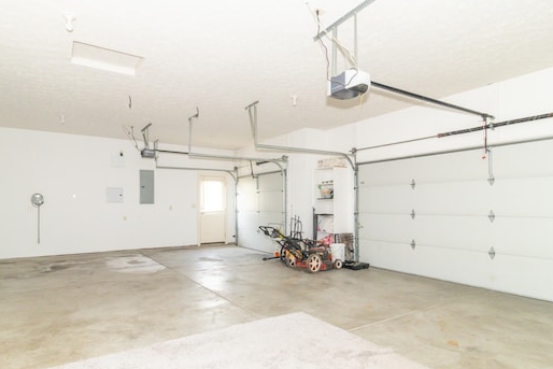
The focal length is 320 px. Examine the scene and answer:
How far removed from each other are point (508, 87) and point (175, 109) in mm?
5273

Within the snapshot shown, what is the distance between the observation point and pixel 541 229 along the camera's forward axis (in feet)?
14.9

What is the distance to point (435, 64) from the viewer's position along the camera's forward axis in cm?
428

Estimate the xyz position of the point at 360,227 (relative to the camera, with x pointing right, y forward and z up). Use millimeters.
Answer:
(1767, 6887, -925)

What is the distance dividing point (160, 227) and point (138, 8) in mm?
7053

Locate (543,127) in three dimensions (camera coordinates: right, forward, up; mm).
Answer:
(3520, 4543, 741)

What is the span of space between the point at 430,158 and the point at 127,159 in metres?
7.31

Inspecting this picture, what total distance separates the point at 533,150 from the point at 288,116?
3.88m

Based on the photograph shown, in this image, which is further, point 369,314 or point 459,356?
point 369,314

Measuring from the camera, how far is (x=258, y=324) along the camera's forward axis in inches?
131

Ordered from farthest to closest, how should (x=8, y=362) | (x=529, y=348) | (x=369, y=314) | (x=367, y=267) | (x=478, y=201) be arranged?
1. (x=367, y=267)
2. (x=478, y=201)
3. (x=369, y=314)
4. (x=529, y=348)
5. (x=8, y=362)

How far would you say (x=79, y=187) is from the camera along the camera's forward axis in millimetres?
7807

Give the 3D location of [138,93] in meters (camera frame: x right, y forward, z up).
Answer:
(-2.22, 5.06, 1.46)

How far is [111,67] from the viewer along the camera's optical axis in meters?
4.21

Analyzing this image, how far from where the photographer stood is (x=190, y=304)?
3.93 metres

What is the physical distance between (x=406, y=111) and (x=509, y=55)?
2.15 m

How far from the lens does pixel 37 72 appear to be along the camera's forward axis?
4.20 metres

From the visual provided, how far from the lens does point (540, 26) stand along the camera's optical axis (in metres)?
3.49

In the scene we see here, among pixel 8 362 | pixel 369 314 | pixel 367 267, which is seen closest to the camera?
pixel 8 362

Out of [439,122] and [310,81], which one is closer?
[310,81]

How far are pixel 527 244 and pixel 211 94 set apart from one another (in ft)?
16.7

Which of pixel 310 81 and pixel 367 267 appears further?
pixel 367 267

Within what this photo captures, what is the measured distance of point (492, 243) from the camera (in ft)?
16.3
